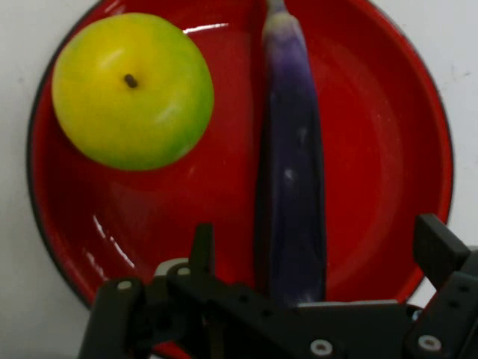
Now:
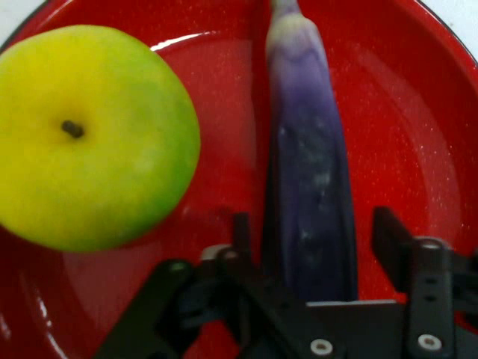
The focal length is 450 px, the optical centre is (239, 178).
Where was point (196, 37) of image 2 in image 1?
[210, 27]
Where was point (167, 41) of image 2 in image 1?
[193, 31]
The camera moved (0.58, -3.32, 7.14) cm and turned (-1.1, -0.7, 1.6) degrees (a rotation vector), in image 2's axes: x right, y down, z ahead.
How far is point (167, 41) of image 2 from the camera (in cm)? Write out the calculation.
In image 1: (193, 31)
Lens distortion: small
Corrected for the turn = (193, 31) rotated by (1.1, 0.7, -1.6) degrees = (194, 23)
Disparity in x = 194 − 167 = 27 px
Pixels from centre = 194 − 239 = -45 px
Depth = (focal length × move right − pixels from centre × move ahead) / disparity = (450 × 0.58 − (-45) × 7.14) / 27 = (261 − (-321.3)) / 27 = 582.3 / 27 = 21.6 cm
